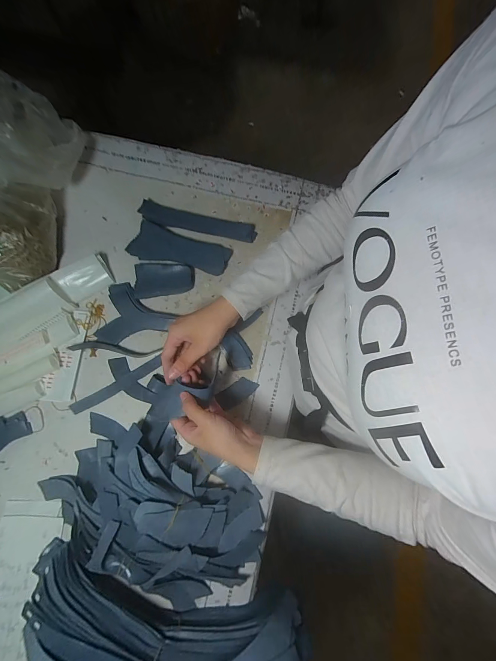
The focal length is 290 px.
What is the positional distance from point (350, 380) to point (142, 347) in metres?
0.36

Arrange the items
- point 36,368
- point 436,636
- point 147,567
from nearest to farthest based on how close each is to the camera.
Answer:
1. point 147,567
2. point 36,368
3. point 436,636

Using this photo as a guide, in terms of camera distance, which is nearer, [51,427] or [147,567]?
[147,567]

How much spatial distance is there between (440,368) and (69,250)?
0.58 meters

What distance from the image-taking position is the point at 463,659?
1.29m

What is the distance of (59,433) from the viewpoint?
0.45 metres

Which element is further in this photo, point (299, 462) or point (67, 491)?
point (67, 491)

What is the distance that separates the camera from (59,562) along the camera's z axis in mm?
378

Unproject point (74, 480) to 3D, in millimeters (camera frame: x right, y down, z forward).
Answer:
(-259, 224, 431)

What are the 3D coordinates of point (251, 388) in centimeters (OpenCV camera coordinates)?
(0.5, 9.3, 46.2)

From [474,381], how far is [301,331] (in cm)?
23.8

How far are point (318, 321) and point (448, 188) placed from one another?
18.3 centimetres

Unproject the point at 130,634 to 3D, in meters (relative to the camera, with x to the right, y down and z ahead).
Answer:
(-0.139, 0.361, 0.343)

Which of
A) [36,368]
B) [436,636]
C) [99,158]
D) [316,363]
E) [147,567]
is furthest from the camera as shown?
[436,636]

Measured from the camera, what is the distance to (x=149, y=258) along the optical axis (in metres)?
0.51

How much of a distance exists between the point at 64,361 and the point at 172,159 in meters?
0.41

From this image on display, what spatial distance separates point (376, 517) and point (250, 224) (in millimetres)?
454

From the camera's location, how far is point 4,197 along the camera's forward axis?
0.43 m

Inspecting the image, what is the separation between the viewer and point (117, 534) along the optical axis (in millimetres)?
378

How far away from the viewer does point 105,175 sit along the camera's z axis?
0.54 meters

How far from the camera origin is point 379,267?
0.20 meters

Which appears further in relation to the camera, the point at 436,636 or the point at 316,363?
the point at 436,636

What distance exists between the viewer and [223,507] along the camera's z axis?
15.78 inches
